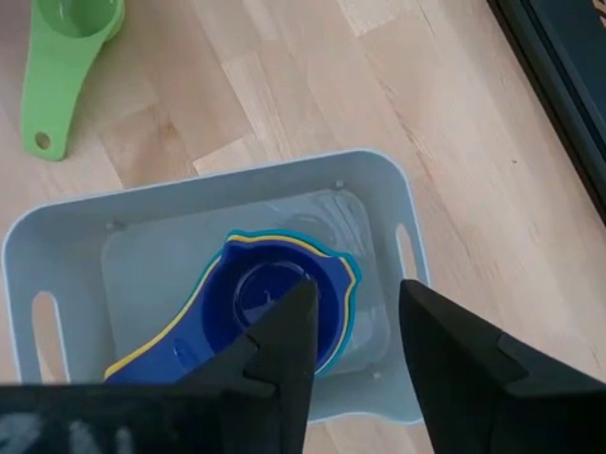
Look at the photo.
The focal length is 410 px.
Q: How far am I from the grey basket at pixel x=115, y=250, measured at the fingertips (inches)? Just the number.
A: 8.4
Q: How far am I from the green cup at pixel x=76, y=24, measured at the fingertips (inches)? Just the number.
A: 10.8
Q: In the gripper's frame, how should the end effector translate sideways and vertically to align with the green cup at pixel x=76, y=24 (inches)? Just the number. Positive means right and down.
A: (-6.8, -3.4)
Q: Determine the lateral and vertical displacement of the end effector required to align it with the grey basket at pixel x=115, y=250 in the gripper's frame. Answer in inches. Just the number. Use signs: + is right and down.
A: (-5.8, 2.0)
